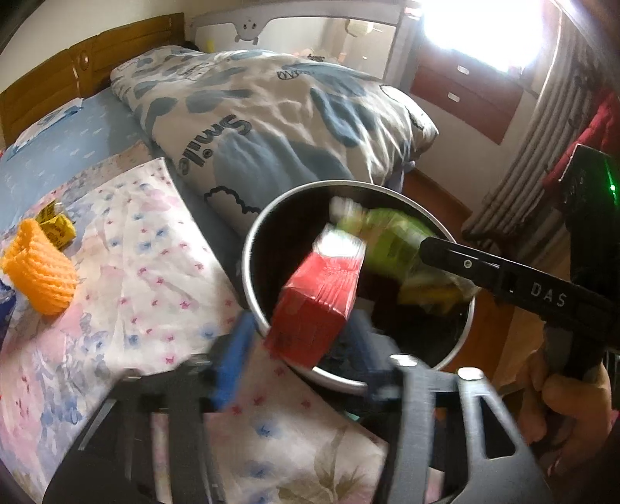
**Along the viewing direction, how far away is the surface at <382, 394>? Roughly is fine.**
6 cm

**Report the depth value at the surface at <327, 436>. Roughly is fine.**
11 cm

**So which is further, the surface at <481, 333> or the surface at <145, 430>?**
the surface at <481, 333>

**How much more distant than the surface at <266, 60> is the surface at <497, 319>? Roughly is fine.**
37 cm

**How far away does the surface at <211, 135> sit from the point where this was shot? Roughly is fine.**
32 cm

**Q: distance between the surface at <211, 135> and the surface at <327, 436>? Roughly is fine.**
39 cm

